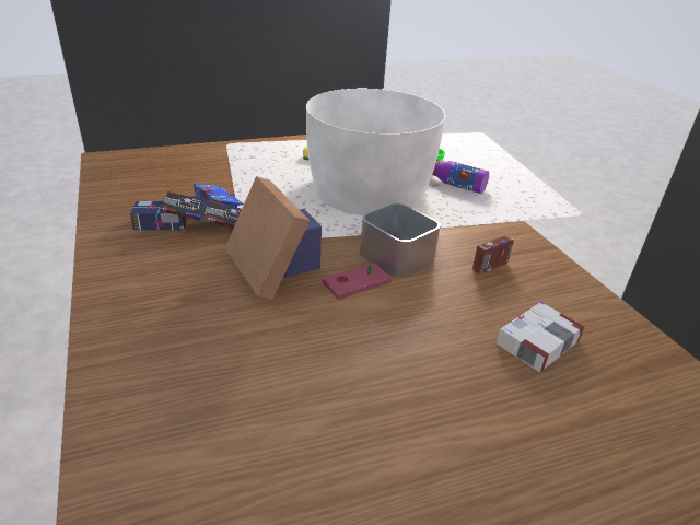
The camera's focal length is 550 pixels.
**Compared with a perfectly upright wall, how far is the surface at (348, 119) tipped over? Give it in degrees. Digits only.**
4

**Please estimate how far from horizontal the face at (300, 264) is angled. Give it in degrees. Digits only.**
90

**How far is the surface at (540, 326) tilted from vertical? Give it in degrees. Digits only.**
90

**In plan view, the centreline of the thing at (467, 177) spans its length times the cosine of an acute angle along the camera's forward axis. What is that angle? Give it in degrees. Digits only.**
60

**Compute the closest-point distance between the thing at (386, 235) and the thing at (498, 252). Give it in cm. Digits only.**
6.2

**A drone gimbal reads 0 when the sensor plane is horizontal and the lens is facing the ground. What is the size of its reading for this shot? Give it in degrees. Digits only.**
56

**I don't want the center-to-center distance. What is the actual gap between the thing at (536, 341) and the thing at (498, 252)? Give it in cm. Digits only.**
11.8

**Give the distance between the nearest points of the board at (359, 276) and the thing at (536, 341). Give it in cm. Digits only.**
18.7

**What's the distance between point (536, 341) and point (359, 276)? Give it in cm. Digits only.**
27.3

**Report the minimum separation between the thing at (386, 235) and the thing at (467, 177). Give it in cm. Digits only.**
23.5

